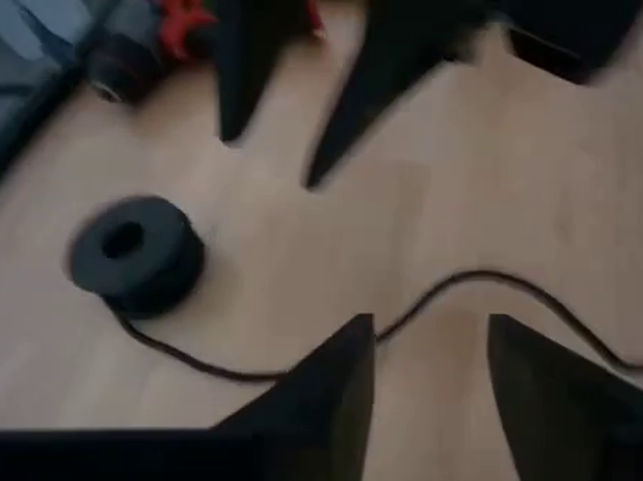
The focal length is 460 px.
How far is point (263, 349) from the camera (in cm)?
24.8
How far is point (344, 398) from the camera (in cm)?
6.8
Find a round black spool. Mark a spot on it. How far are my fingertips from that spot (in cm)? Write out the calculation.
Where the fingertips would meet: at (432, 335), depth ~ 11.0 cm
Round black spool: at (136, 251), depth ~ 25.3 cm
Forward = object depth - fingertip depth = 25.3 - 11.0 = 14.3 cm
Right of the fingertips ~ -15.2 cm
Down from the fingertips ~ -2.1 cm
Distance = sqrt(forward**2 + right**2 + down**2) = sqrt(14.3**2 + (-15.2)**2 + (-2.1)**2) = 21.0 cm
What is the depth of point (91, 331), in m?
0.274
